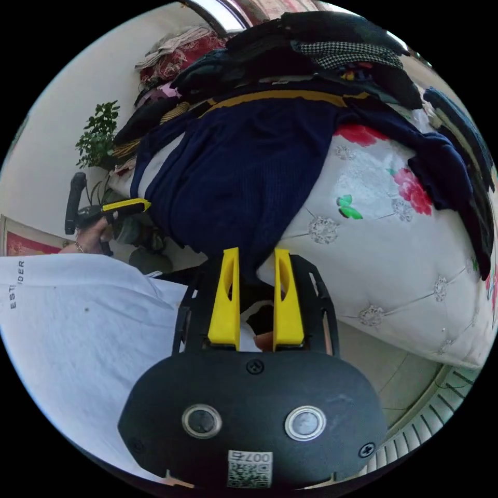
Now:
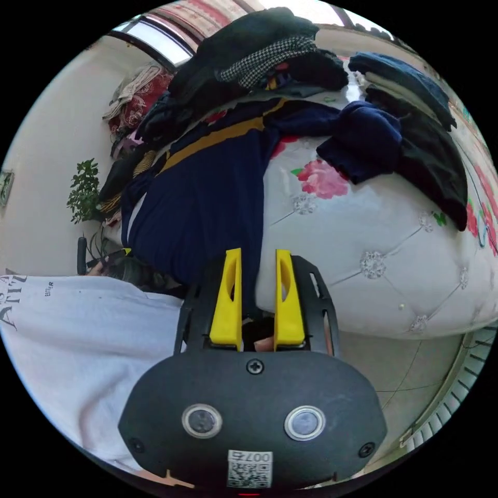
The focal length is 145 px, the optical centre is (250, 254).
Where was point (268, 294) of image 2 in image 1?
[353, 301]
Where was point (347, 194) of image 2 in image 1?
[431, 216]
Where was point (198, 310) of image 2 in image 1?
on the gripper
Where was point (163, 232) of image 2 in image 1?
[197, 186]
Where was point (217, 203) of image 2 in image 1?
[297, 169]
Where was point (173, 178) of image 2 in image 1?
[219, 127]
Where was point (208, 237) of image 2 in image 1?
[280, 207]
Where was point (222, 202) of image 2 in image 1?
[306, 169]
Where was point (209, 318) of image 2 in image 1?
on the gripper
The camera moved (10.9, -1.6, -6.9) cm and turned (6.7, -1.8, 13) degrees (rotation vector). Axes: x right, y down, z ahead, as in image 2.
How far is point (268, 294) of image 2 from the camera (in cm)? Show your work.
Match in image 1: (353, 301)
Lens distortion: too large to triangulate
Estimated depth ~ 19.8 cm
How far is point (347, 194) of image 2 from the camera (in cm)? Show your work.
Match in image 1: (431, 216)
Lens distortion: too large to triangulate
Estimated depth ~ 16.9 cm
